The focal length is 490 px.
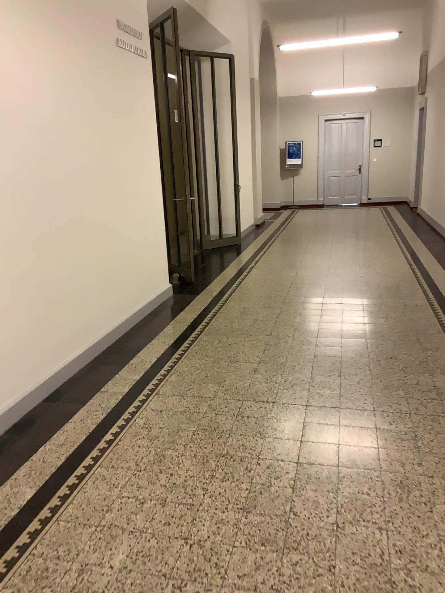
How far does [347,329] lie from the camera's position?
434 centimetres

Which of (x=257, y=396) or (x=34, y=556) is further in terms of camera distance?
(x=257, y=396)

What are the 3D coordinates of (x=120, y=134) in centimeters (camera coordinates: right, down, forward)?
(-91, -140, 444)

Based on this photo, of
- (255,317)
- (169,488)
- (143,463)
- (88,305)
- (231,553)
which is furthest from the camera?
(255,317)

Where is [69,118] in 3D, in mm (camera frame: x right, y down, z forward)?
(-1110, -1256, 3613)

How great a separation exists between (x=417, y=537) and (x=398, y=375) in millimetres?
1550

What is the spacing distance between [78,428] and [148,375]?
792 mm

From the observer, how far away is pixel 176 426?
2900 millimetres

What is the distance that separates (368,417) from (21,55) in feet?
9.96

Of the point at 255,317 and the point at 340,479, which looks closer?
the point at 340,479

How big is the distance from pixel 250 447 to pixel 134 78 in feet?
12.2

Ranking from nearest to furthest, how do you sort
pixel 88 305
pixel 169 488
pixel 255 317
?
pixel 169 488, pixel 88 305, pixel 255 317

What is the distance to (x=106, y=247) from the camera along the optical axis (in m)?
4.22

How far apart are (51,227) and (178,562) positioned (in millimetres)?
2327

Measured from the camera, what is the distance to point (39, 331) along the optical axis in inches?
130

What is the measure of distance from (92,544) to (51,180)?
2.34m

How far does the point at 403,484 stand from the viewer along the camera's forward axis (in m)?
2.31

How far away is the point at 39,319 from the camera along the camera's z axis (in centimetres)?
329

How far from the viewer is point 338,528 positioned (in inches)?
81.1

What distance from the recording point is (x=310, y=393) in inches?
127

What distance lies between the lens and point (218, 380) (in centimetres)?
351

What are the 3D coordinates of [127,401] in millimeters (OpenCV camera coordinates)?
(-618, 728, 3248)

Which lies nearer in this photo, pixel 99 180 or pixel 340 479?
pixel 340 479
